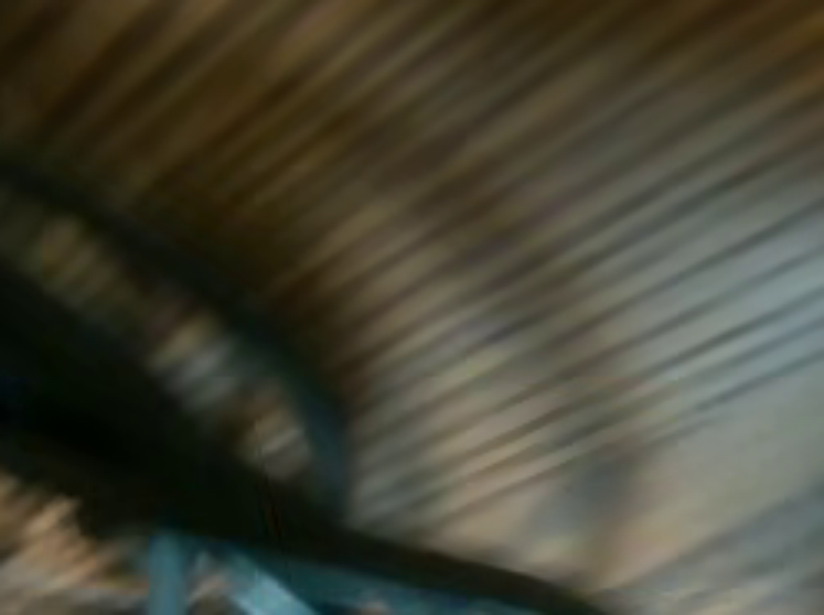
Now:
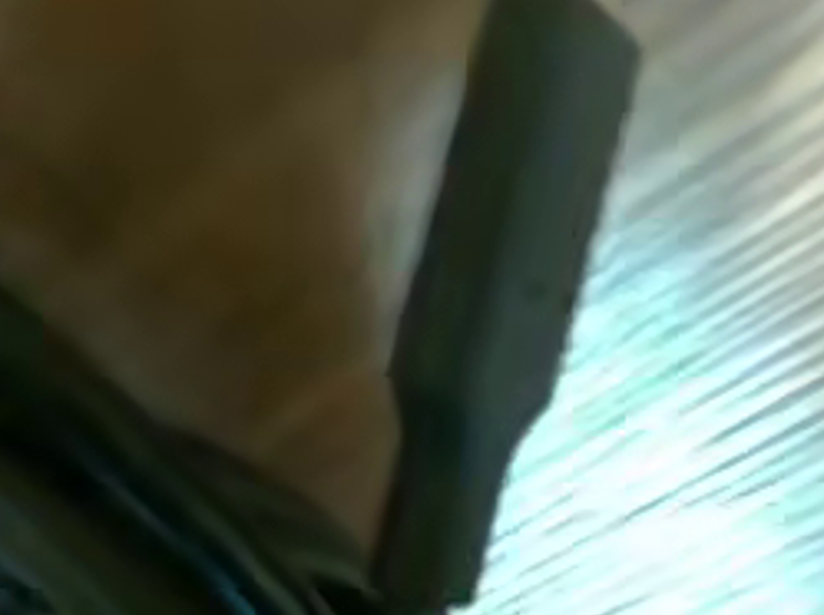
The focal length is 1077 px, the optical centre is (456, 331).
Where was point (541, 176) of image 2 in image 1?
moved
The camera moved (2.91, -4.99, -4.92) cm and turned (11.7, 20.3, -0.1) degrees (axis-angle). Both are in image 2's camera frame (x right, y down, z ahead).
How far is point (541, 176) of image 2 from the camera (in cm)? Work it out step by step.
Match in image 1: it moved, so can't triangulate
Estimated depth ≈ 7.9 cm
